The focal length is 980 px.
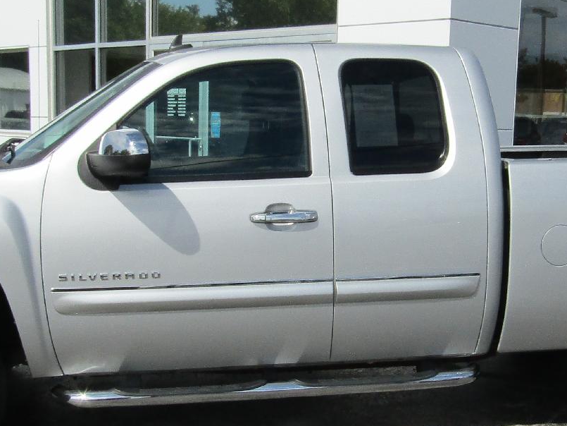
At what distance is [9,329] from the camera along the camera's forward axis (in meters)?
4.62

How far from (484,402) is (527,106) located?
5.41 m

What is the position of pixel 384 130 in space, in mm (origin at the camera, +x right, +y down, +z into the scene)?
(482, -386, 4675)

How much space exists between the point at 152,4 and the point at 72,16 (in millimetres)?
1965

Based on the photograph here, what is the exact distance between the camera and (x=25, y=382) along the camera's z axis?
6.10m

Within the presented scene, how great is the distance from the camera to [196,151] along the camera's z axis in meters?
4.49

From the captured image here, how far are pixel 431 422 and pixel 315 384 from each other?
41.1 inches

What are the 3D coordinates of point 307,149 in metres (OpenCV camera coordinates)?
(0.11, -0.29, 4.56)

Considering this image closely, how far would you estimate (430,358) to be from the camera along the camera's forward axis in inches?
189

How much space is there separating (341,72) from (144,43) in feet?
27.4

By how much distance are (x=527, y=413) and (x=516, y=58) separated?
5.27 metres

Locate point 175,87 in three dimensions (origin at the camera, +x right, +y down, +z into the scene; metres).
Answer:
(-0.50, -0.57, 4.54)

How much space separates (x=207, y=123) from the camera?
14.9ft

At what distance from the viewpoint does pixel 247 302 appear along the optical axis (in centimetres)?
444

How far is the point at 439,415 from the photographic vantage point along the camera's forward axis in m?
5.41

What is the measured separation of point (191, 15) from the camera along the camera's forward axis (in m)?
12.0

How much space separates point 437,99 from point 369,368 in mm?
1375

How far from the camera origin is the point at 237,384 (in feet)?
14.8
